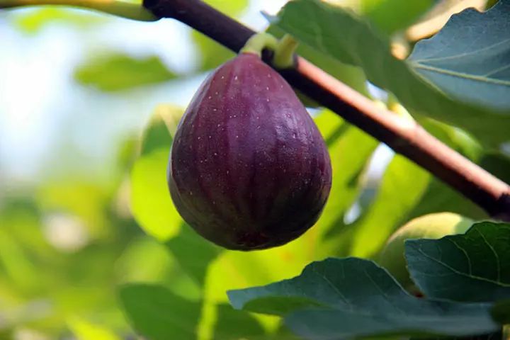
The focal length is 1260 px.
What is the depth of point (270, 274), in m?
0.49
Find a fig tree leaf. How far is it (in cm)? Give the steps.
Position in the image: (154, 176)
Edge pixels: (153, 236), (159, 105)
Span in pixels = √((159 - 153)² + (236 - 105)²) = 131 px
Physical span ≈ 5.1 cm
Depth = focal length × physical span / span in pixels = 1260 × 5.1 / 131 = 49.1 cm
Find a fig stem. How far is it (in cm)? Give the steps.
Position in the image: (260, 44)
Edge pixels: (239, 51), (277, 40)
Span in pixels = √((277 - 239)² + (51 - 40)²) = 40 px
Physical span ≈ 1.3 cm
Depth = focal length × physical span / span in pixels = 1260 × 1.3 / 40 = 41.0 cm
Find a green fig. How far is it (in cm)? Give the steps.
Position in the image: (418, 231)
Edge pixels: (384, 267), (457, 214)
Span in pixels = √((457 - 384)² + (267 - 214)²) = 90 px
Physical span ≈ 3.1 cm
Depth = focal length × physical span / span in pixels = 1260 × 3.1 / 90 = 43.4 cm
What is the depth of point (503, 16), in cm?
37.2
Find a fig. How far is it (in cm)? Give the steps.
Position in the image: (248, 159)
Edge pixels: (237, 57), (258, 248)
Span in pixels = √((258 - 237)² + (248 - 57)²) = 192 px
Physical span ≈ 5.8 cm
Depth = focal length × physical span / span in pixels = 1260 × 5.8 / 192 = 38.1 cm
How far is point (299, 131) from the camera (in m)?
0.38
